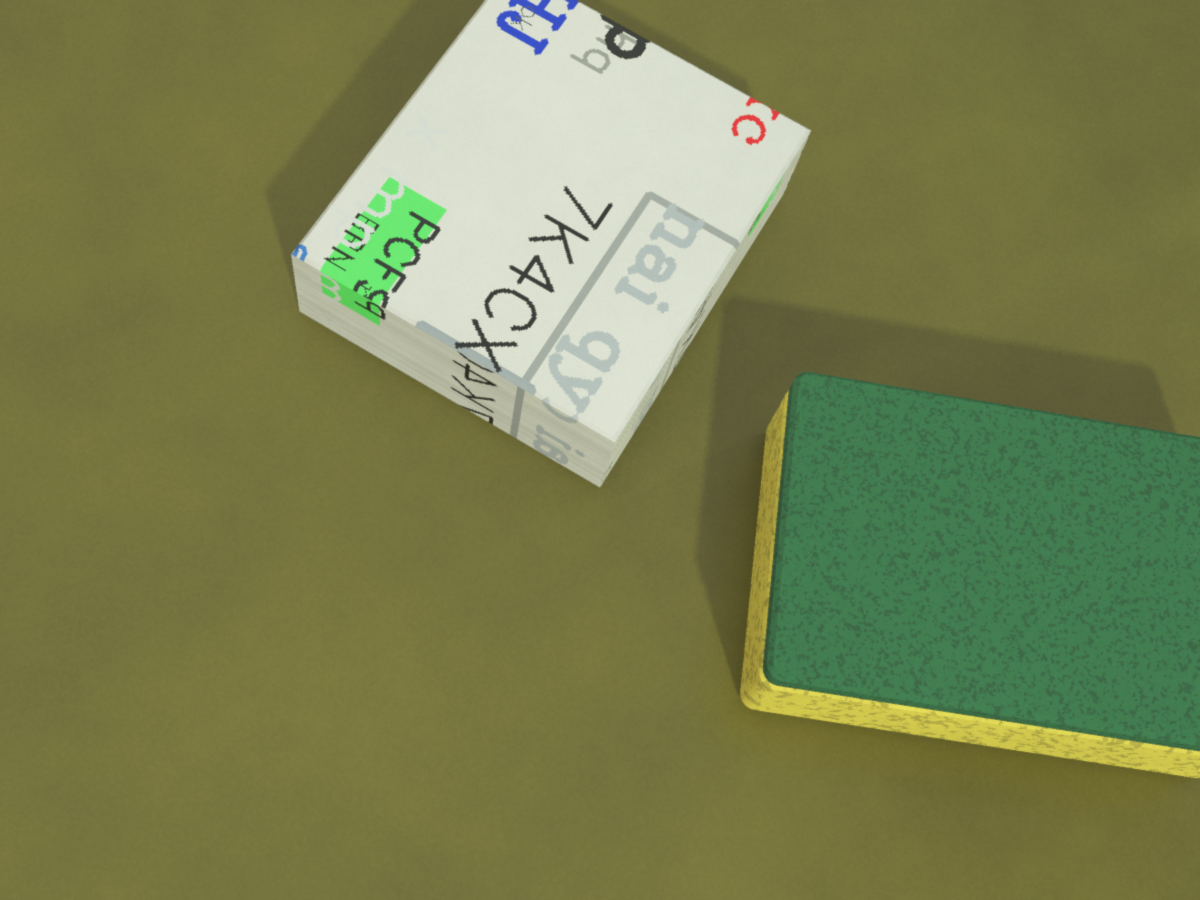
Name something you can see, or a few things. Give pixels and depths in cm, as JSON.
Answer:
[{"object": "box", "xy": [548, 225], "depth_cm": 32.1}]

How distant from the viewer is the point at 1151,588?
30.6 centimetres

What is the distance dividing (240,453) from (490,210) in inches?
2.79

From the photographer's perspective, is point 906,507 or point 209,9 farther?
point 209,9

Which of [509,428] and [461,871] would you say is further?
[509,428]

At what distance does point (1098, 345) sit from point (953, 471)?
0.226 feet

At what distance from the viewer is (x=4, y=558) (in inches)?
12.29

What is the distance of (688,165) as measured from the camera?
1.080 feet

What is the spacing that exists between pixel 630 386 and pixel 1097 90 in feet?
0.500

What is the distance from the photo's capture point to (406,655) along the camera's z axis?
0.314m

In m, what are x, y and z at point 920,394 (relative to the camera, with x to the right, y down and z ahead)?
(0.063, -0.011, 0.315)

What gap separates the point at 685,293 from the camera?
0.319 m

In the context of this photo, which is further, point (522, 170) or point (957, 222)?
point (957, 222)

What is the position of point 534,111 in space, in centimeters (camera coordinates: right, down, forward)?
(-1.4, -7.0, 33.0)

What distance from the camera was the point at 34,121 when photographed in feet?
1.138

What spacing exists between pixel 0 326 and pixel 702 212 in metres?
0.147

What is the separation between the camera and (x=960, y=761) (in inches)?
12.55

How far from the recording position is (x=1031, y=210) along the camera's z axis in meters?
0.367
